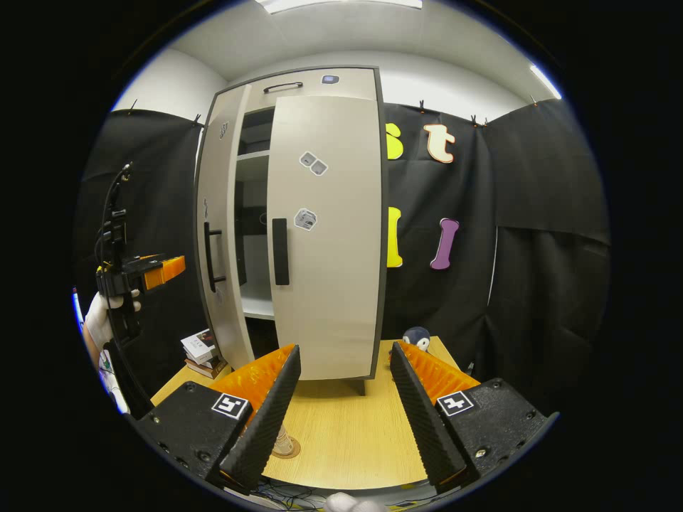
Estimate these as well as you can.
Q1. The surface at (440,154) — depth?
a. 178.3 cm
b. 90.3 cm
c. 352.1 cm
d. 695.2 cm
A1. b

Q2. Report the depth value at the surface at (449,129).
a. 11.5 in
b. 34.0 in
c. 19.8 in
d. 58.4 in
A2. b

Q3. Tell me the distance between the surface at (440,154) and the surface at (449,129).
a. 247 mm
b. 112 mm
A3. a

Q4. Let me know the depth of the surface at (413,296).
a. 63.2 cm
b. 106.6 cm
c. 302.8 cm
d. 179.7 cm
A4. b

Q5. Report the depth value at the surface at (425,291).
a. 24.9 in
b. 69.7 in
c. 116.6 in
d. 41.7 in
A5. d

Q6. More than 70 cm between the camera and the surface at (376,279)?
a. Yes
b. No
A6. b

